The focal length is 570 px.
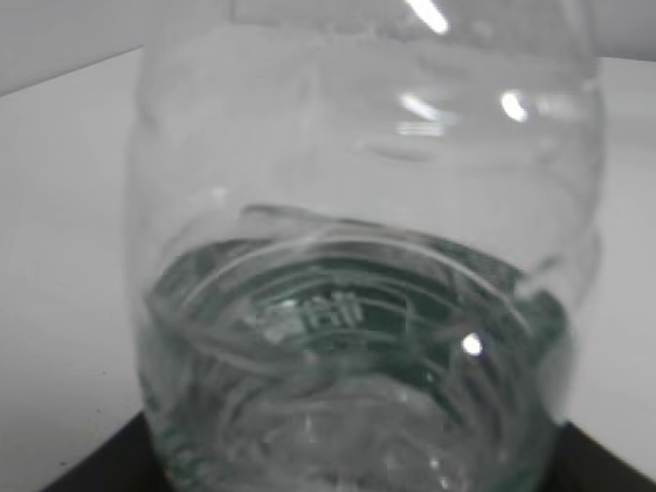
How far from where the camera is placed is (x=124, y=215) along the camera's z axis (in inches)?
11.22

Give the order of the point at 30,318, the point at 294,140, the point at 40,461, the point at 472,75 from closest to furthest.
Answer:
the point at 40,461
the point at 30,318
the point at 294,140
the point at 472,75

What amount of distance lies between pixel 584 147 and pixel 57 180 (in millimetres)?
310

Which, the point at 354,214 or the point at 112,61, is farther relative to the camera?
the point at 112,61

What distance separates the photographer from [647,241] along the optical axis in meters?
0.269

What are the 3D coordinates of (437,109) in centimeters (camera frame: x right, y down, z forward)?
(7.5, -9.3, 39.1)

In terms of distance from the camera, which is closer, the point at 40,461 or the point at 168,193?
the point at 40,461

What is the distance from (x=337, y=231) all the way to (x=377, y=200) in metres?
0.046

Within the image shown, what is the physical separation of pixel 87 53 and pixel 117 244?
11.78 inches

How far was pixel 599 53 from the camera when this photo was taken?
0.581m

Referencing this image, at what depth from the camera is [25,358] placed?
0.653ft

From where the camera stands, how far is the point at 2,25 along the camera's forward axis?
1.359 feet

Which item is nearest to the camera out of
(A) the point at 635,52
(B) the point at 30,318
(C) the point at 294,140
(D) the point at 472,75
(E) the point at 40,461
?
(E) the point at 40,461

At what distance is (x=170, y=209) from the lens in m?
0.285

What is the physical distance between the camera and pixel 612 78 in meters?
0.494

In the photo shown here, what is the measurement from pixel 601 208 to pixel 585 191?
1.9cm

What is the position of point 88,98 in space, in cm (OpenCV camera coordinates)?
(-17.5, -10.8, 42.2)

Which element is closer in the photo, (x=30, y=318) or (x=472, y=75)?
(x=30, y=318)

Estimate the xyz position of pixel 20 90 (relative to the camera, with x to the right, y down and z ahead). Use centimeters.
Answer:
(-22.8, -11.5, 43.0)

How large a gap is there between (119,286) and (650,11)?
55.3 centimetres

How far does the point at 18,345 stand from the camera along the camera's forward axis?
8.03 inches

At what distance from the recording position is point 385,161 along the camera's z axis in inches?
13.15

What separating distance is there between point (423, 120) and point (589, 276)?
17.0 cm
